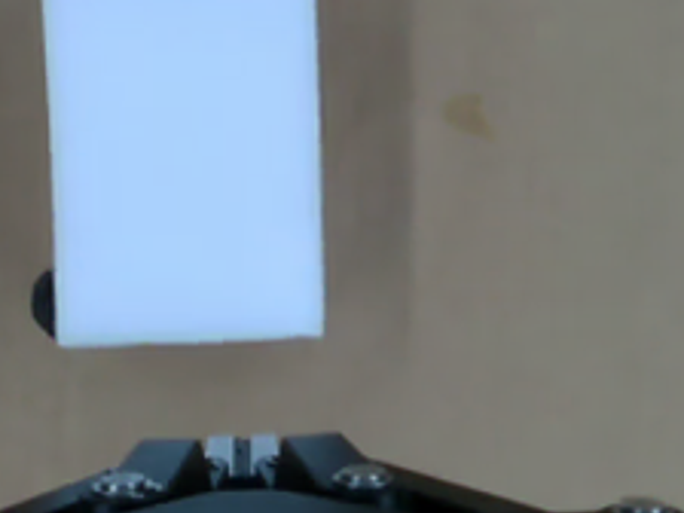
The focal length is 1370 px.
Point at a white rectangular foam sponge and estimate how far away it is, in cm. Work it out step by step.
Location: (178, 151)
Edges: (52, 155), (318, 146)
Apparent size = sqrt((318 - 52)^2 + (155 - 146)^2) = 266 px
True size ≈ 6.7 cm
Distance from the camera = focal length * true size / apparent size = 1370 * 6.7 / 266 = 34.5 cm
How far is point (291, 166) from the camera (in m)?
0.35
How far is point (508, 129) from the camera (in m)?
0.39
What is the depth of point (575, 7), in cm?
38.7
